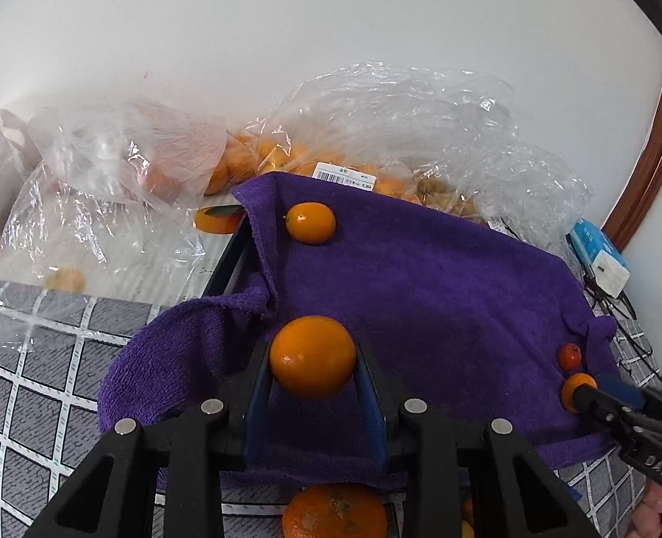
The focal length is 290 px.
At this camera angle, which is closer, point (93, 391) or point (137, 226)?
point (93, 391)

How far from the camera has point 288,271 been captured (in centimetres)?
19.3

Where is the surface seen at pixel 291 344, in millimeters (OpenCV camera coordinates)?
(-14, 27, 102)

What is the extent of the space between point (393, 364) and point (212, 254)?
0.14 meters

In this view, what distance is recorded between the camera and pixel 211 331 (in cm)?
11.5

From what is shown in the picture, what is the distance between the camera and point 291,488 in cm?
10.2

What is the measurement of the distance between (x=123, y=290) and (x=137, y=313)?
2.2 centimetres

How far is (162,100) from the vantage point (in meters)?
0.27

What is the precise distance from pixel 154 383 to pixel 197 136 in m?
0.22

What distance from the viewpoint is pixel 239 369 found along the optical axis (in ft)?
0.42

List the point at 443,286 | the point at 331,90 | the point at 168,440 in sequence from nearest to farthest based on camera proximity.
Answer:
the point at 168,440, the point at 443,286, the point at 331,90

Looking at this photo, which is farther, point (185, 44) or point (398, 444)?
point (185, 44)

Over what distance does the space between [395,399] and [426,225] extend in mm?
191

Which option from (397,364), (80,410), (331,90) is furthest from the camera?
(331,90)

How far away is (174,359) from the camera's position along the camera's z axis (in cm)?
9.6

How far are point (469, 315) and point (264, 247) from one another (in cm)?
15.6

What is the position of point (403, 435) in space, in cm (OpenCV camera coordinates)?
(2.0, 4.5, 7.0)

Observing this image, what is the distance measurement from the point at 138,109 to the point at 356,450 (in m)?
0.29

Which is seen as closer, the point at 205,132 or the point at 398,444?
the point at 398,444

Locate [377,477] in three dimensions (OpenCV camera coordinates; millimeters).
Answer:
(18, 77, 88)

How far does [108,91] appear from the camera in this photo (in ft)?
0.79

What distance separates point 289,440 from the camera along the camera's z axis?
4.51 inches

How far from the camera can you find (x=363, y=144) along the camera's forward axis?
0.29 metres
